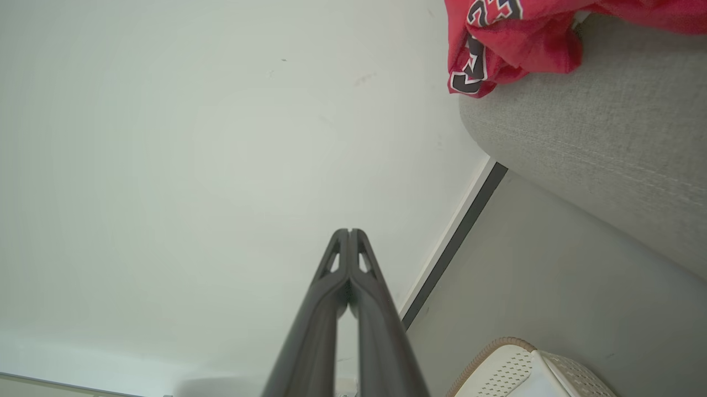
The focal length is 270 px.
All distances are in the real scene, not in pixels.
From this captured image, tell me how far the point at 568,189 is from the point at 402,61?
0.44 m

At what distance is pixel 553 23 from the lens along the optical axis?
6.35 inches

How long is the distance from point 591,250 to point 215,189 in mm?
787

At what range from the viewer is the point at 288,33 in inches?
20.15

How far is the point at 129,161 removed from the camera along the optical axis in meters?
0.60

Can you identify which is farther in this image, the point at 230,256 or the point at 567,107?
the point at 230,256

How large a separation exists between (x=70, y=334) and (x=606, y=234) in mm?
1442

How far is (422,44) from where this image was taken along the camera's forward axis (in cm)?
53.5

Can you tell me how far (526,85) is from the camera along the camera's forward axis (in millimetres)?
234

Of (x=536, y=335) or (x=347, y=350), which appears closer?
(x=536, y=335)

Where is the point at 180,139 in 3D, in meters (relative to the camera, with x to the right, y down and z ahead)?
(-0.370, -0.180, 0.592)

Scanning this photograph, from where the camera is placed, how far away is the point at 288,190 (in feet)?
2.18

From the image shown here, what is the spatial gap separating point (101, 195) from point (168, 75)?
34.4 centimetres

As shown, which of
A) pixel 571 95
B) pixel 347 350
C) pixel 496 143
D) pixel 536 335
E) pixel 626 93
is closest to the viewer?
pixel 626 93

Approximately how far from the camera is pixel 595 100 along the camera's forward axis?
6.76 inches

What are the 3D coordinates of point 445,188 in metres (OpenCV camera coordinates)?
(0.252, -0.083, 0.692)

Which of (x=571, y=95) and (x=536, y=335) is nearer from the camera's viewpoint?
(x=571, y=95)

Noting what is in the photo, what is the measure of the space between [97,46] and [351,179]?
569 mm

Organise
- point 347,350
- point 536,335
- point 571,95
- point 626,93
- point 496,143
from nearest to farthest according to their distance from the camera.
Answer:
point 626,93 < point 571,95 < point 496,143 < point 536,335 < point 347,350

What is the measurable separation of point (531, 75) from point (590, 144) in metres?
0.09

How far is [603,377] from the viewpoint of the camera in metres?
0.39

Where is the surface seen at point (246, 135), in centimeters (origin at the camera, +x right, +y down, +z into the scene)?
(-22.6, -19.0, 59.8)

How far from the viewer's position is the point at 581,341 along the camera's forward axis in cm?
42.8
